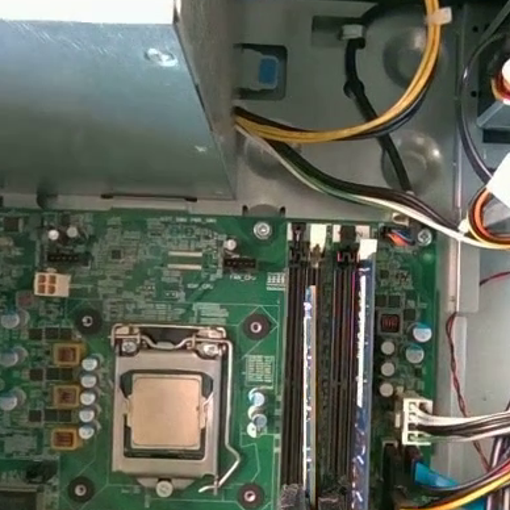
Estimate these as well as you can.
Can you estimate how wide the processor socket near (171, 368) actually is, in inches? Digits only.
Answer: 2.0
